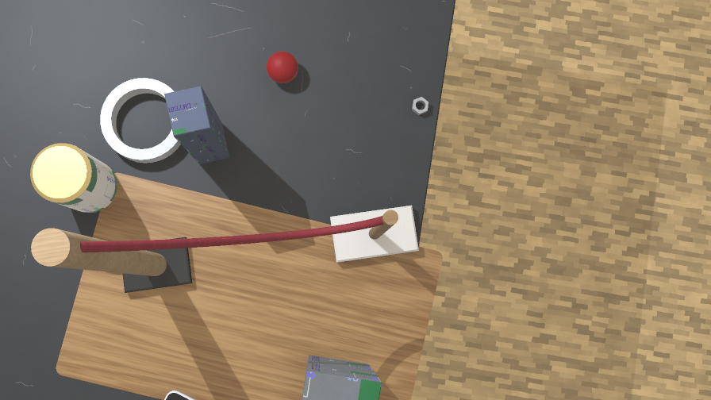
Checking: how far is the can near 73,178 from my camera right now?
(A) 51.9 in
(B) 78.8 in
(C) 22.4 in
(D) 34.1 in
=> D
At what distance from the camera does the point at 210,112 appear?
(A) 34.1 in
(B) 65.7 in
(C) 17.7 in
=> A
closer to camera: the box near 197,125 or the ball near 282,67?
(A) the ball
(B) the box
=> B
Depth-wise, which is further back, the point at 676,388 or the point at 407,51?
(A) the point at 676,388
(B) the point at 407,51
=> A
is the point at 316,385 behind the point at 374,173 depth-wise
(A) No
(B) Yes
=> A
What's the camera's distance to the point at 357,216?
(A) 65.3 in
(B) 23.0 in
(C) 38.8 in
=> C
